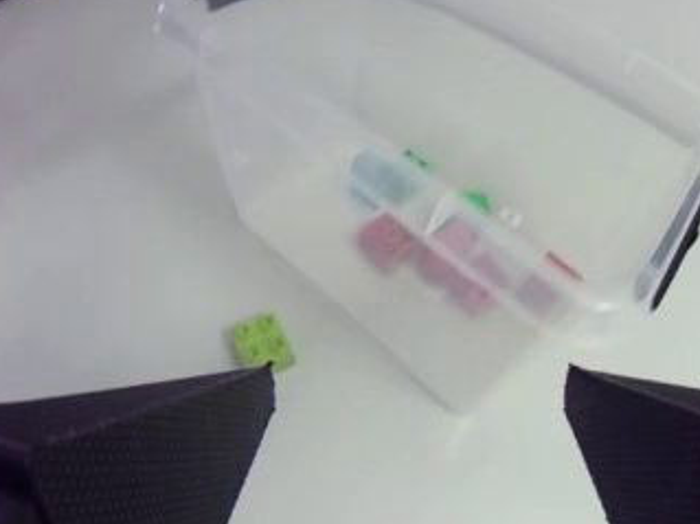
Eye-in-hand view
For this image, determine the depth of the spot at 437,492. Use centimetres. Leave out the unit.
26.4
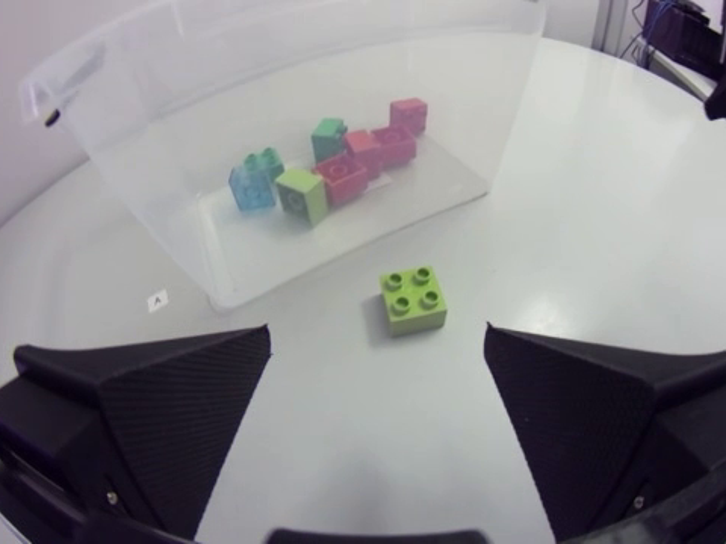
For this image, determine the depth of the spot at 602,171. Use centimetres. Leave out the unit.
26.9
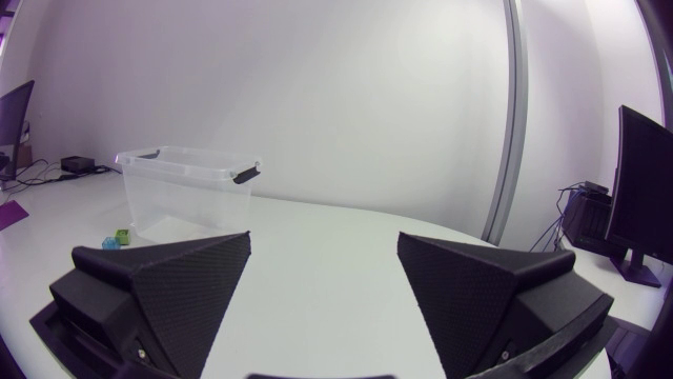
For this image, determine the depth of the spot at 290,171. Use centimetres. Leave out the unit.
80.0
